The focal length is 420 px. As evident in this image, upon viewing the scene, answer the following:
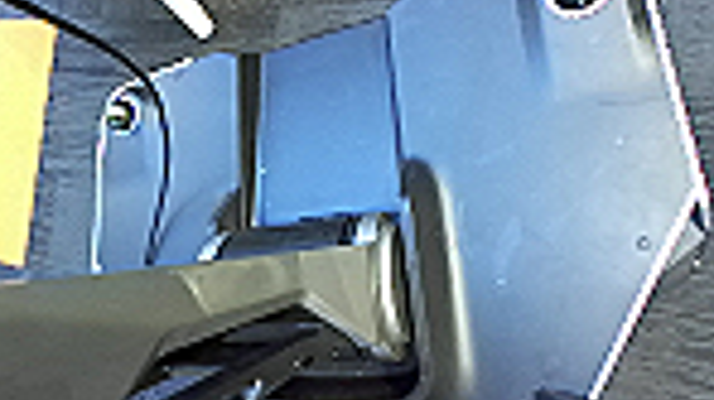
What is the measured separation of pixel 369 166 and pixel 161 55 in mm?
645

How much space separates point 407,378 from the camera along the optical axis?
0.41m

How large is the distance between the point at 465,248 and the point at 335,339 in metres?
0.16

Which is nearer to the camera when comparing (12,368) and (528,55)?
(12,368)

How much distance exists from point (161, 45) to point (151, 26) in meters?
0.06

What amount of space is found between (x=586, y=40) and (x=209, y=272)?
0.39 meters

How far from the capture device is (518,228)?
380 mm

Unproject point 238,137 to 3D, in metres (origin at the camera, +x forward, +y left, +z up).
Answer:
(0.493, 0.141, 0.074)

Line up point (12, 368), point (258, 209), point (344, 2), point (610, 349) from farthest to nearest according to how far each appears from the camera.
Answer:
point (344, 2), point (258, 209), point (610, 349), point (12, 368)

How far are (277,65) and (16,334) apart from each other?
488 mm

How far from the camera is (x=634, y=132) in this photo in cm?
36.7

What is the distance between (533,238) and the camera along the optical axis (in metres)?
0.38

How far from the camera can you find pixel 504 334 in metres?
0.37

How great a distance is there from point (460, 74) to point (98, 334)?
1.262ft

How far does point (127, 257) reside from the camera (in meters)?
0.51

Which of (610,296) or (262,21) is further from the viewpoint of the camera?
(262,21)

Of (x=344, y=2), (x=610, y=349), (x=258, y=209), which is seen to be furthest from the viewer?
(x=344, y=2)

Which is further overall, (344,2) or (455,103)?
(344,2)

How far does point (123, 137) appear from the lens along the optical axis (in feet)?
1.79

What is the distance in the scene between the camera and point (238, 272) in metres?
0.19

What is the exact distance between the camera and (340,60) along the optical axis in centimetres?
51.2

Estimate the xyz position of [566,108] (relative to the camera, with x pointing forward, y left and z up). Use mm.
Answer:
(386, -185, 81)

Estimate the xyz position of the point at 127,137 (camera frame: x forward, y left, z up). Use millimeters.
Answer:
(542, 305, 84)
